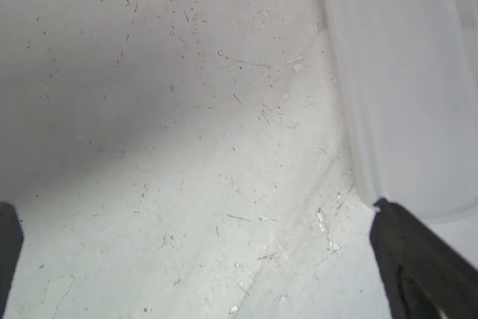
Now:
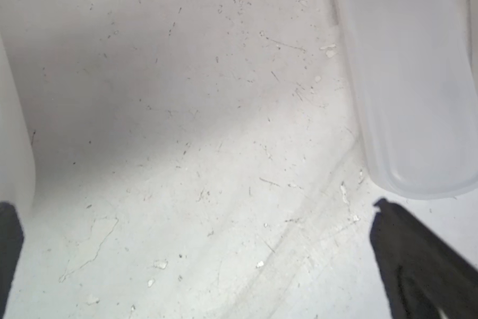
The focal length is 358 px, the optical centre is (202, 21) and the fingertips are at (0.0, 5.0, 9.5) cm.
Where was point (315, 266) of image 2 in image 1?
[294, 304]
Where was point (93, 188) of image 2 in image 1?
[44, 246]
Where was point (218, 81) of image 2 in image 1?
[174, 112]
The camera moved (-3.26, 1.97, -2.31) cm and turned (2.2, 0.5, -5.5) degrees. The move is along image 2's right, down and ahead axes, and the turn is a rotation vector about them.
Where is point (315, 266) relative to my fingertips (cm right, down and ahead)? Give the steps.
Match in image 1: (294, 304)
Lens distortion: small
With the camera's turn undone = (294, 304) rotated by (-2.2, -0.5, 5.5) degrees = (265, 334)
Shift in y = 334 - 266 = 68 px
Pixels from centre = 334 - 21 = 313 px
Depth = (focal length * move down - pixels from centre * move ahead) / shift = (358 * 1.97 - 313 * (-2.31)) / 68 = (705.26 - (-723.03)) / 68 = 1428.29 / 68 = 21.0 cm
Right of the camera ~ 6.6 cm
Down from the camera ~ 13.5 cm
From the fingertips = (right, down, depth) - fingertips = (6.6, 13.5, 21.0) - (0.0, 5.0, 9.5) = (6.6, 8.5, 11.5) cm
Between the fingers? no
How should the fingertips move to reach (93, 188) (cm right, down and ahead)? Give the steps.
Match in image 1: (44, 246)
Lens distortion: small
With the camera's turn undone = (44, 246) rotated by (-2.2, -0.5, 5.5) degrees = (14, 250)
Shift in x = 14 - 93 = -79 px
Pixels from centre = 14 - 202 = -188 px
Depth = (focal length * move right - pixels from centre * move ahead) / shift = (358 * (-3.26) - (-188) * (-2.31)) / (-79) = (-1167.08 - 434.28) / (-79) = -1601.36 / (-79) = 20.3 cm
Right of the camera ~ -6.2 cm
Down from the camera ~ 8.9 cm
From the fingertips = (right, down, depth) - fingertips = (-6.2, 8.9, 20.3) - (0.0, 5.0, 9.5) = (-6.2, 3.9, 10.8) cm
Between the fingers? no
